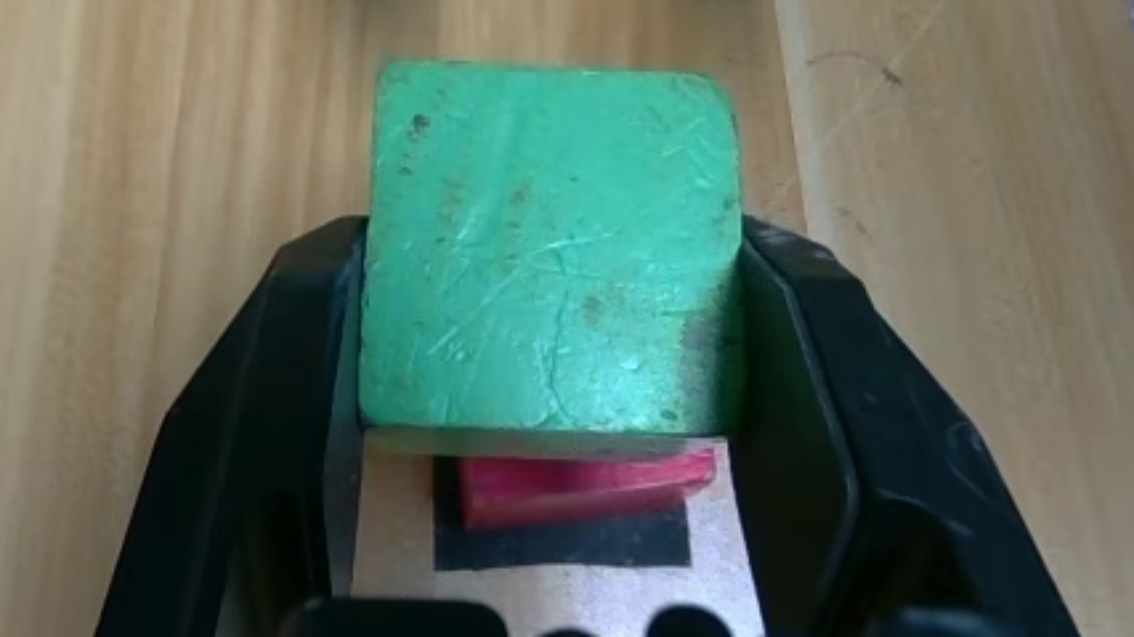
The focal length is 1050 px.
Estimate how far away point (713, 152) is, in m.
0.113
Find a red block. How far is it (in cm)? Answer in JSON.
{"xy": [505, 492], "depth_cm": 17.7}
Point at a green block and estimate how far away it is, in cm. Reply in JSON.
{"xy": [559, 213], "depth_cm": 11.0}
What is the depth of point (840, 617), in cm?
8.4
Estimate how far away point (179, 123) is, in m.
0.239
